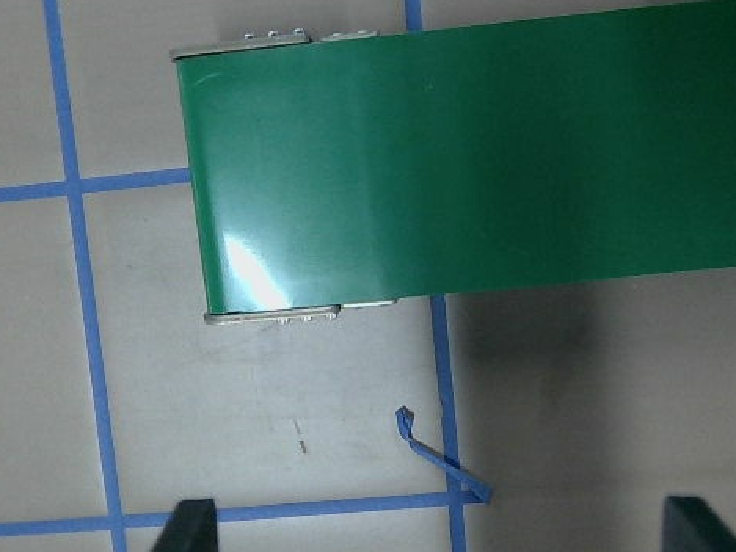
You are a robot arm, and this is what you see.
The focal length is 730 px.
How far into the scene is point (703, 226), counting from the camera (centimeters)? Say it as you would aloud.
forty centimetres
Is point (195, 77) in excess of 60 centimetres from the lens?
no
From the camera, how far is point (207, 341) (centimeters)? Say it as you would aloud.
fifty-one centimetres
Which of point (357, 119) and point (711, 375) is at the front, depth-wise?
point (357, 119)
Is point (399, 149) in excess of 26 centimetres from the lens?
yes
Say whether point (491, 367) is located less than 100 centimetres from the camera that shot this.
yes
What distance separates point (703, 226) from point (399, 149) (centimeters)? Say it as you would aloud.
eighteen centimetres
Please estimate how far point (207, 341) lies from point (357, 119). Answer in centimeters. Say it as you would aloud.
twenty centimetres
